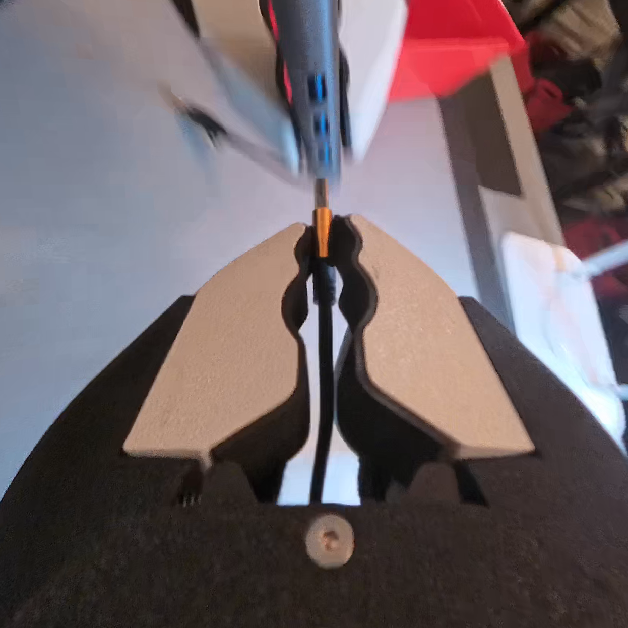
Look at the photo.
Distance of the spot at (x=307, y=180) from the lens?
The camera is 0.347 m from the spot at (x=307, y=180).
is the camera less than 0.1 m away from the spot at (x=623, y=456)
yes
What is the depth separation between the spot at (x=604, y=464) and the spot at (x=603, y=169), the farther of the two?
The gap is 1.646 m.
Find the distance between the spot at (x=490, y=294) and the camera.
0.432 m from the camera.
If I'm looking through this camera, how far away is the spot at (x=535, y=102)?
Looks like 1.672 m.
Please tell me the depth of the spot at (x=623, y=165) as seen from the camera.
Depth: 1.639 m.
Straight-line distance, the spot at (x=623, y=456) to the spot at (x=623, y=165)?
Around 2.159 m, point to point.
